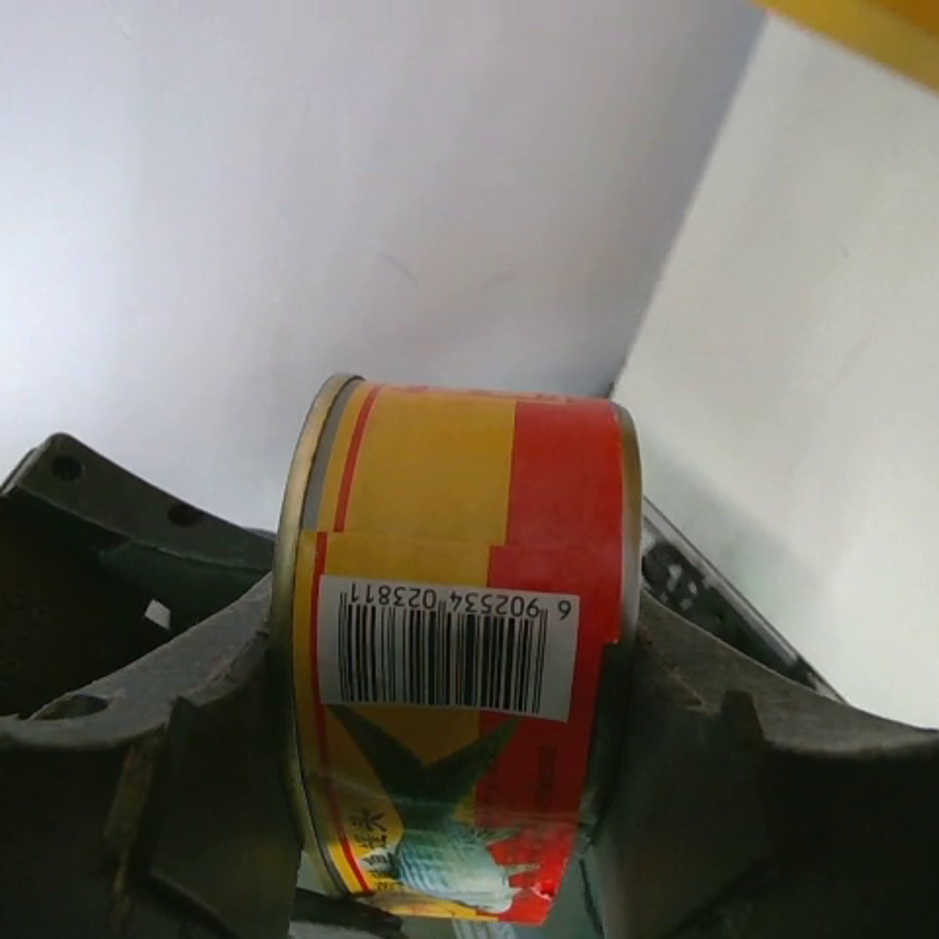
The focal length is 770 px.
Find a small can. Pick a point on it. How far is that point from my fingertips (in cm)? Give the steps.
Where the fingertips would meet: pixel (448, 555), depth ≈ 14.9 cm
Small can: pixel (458, 556), depth ≈ 9.1 cm
Forward = object depth - fingertip depth = 9.1 - 14.9 = -5.8 cm
Right of the fingertips ≈ 0.2 cm
Down from the fingertips ≈ -0.6 cm
Straight-line distance = √(forward² + right² + down²) = √((-5.8)² + 0.2² + (-0.6)²) = 5.8 cm
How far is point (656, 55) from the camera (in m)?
0.64
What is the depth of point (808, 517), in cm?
50.8
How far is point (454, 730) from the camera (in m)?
0.09
